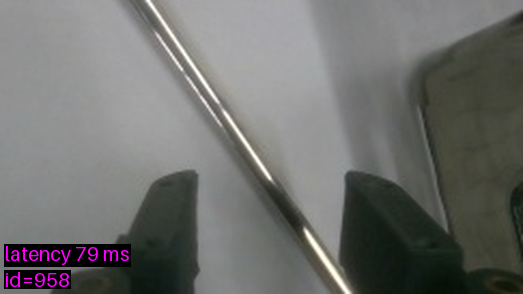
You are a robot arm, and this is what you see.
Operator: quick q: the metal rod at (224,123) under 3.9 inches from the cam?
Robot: no
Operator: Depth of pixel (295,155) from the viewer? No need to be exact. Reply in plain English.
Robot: From the lens, pixel (295,155) is about 5 inches away.
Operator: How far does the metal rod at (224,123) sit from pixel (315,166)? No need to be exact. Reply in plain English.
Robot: distance from pixel (315,166) to the metal rod at (224,123) is roughly 1 inch
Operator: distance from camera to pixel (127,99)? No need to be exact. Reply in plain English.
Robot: Pixel (127,99) lies at roughly 5 inches from the camera.
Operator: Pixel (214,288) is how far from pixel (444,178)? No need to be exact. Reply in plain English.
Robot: Measured point to point, pixel (444,178) and pixel (214,288) are 3 inches apart.
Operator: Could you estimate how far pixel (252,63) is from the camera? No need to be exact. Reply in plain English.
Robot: Along the camera's viewing axis, pixel (252,63) is 5 inches out.
